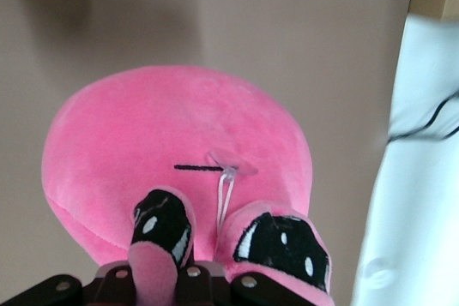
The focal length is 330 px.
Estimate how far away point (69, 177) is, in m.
0.174
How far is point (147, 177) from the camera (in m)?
0.162
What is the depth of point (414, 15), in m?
0.479
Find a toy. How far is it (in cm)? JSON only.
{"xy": [171, 162], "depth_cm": 16.8}
